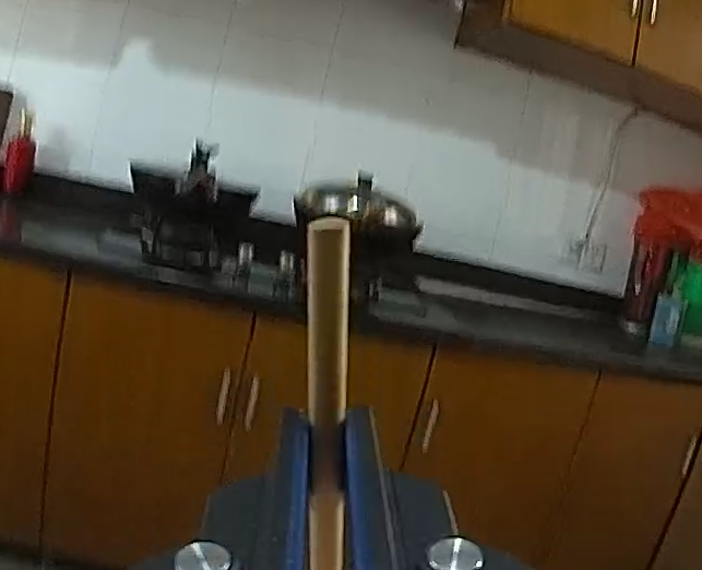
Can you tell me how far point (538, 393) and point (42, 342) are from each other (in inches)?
40.59

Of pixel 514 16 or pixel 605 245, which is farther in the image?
pixel 605 245

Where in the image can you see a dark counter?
(67, 236)

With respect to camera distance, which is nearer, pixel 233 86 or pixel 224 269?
pixel 224 269

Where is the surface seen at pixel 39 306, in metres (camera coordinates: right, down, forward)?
(-0.596, 0.044, 1.193)

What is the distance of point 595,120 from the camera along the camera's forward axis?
74.96 inches

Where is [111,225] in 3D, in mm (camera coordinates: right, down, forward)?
(-568, -140, 1523)

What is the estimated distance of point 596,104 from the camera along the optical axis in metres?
1.897

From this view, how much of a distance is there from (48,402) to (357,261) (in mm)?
746

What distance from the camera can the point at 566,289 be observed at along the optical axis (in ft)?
6.387

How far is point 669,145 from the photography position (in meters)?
1.959

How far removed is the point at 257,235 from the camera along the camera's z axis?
160.5 centimetres

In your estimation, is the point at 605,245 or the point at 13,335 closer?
the point at 13,335

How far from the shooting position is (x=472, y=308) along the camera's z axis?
160.5 cm

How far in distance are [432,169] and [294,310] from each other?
0.753 m

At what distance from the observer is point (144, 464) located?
4.209 ft

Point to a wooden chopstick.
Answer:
(329,318)

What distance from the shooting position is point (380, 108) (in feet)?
5.883

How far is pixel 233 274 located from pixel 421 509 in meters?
1.263
